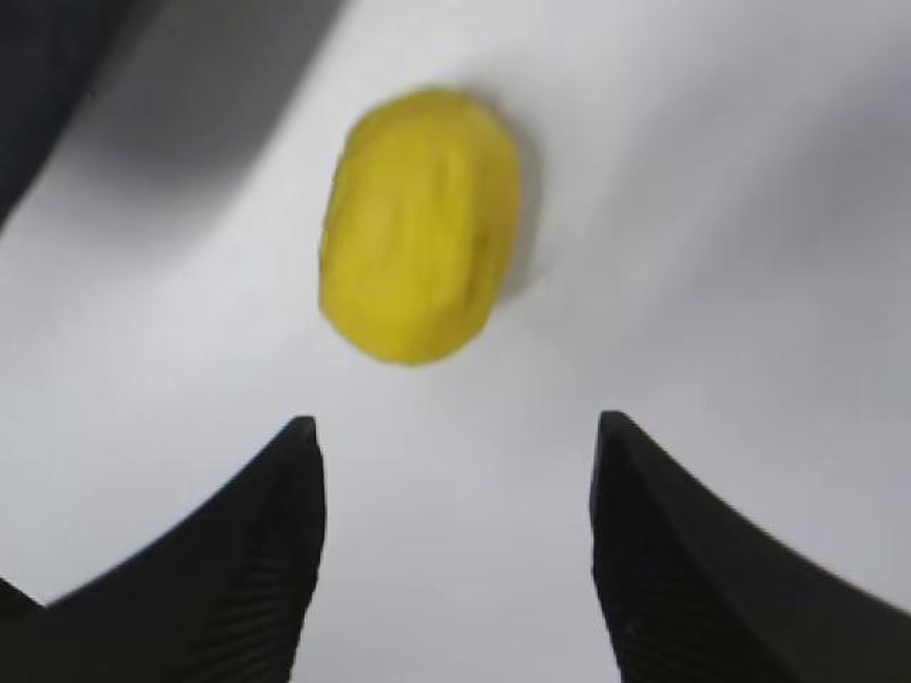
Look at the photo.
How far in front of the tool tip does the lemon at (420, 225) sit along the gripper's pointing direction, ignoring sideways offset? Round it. 6cm
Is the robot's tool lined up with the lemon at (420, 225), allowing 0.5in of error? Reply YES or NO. NO
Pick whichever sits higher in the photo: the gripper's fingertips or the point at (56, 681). the gripper's fingertips
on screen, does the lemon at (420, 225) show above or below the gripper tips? above
